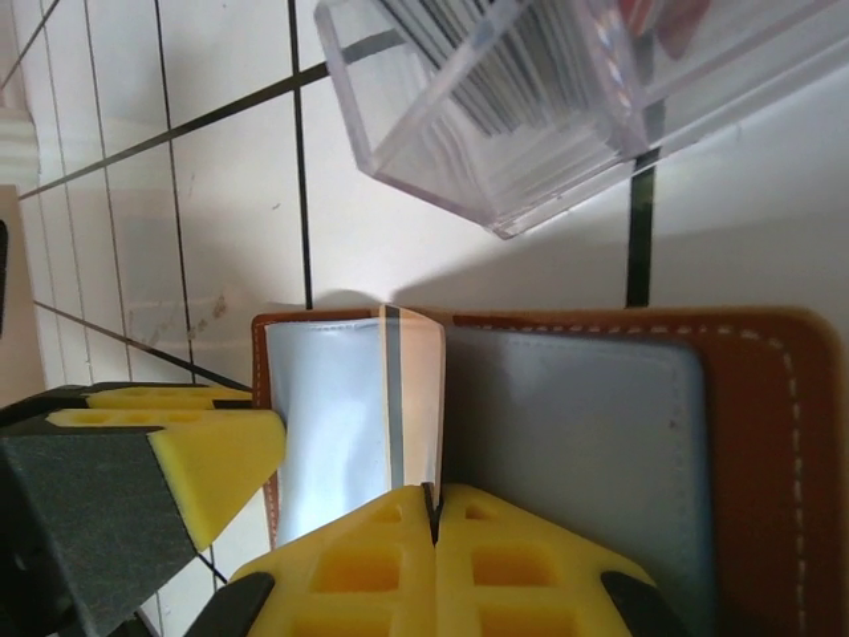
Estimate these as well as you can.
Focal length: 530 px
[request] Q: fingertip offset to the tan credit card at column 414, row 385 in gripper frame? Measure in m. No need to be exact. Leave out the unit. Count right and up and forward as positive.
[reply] (+0.00, +0.01, +0.03)
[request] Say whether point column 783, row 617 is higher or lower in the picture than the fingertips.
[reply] lower
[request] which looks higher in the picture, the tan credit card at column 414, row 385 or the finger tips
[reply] the tan credit card at column 414, row 385
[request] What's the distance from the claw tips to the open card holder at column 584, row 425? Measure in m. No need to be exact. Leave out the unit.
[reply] 0.03
